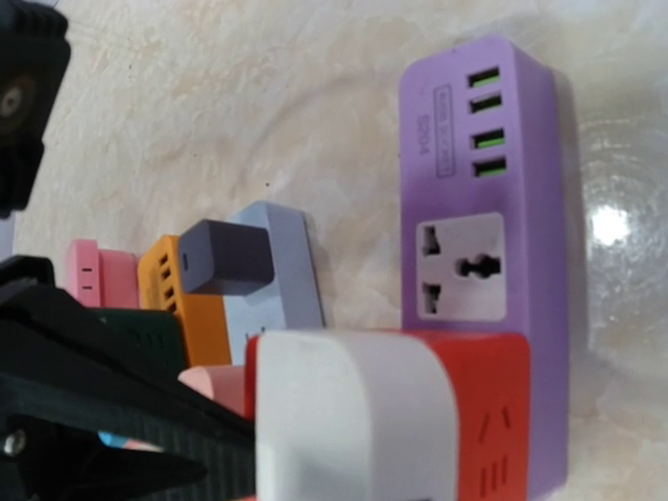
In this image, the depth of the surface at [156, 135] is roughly 405 mm.
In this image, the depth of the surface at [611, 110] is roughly 167 mm.
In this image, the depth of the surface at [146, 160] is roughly 413 mm.
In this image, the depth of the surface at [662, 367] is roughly 149 mm.
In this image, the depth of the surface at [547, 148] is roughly 170 mm.
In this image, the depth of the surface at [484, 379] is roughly 130 mm.
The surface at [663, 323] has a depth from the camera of 150 mm.
